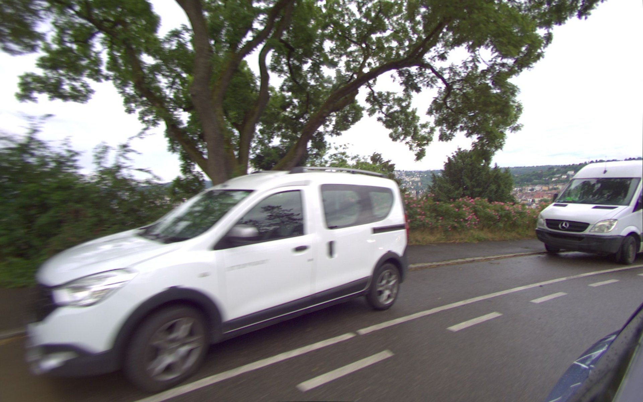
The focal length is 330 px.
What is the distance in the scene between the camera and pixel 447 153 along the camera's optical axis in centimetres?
2308

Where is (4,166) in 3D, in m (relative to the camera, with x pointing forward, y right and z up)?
(5.87, -5.52, 0.52)

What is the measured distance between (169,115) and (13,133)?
446 cm

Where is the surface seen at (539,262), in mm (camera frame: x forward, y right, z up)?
(7870, 5267, -1488)

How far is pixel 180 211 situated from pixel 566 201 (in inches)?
392

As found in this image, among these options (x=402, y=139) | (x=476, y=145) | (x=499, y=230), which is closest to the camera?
(x=499, y=230)

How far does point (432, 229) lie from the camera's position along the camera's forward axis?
11.5 meters

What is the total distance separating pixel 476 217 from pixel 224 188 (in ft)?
33.0

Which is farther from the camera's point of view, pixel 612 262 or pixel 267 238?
pixel 612 262

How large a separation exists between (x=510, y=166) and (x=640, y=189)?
47.4 ft

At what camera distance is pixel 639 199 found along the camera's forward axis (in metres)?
8.03

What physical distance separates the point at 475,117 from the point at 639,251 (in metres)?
5.96

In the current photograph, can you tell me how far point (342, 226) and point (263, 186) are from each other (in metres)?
1.10

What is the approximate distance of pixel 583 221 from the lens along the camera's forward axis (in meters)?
8.17

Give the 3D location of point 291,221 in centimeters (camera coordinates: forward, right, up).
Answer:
(393, -31, -28)

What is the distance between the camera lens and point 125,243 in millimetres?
2964

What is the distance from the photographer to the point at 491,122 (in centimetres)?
1178

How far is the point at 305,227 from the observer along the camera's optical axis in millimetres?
3567

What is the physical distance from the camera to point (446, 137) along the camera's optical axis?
1425cm

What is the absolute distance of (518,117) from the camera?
42.9 ft

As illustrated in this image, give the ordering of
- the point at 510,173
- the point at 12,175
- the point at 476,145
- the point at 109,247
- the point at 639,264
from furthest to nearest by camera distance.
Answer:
1. the point at 510,173
2. the point at 476,145
3. the point at 639,264
4. the point at 12,175
5. the point at 109,247

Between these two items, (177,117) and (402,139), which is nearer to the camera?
(177,117)

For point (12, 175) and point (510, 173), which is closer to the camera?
point (12, 175)
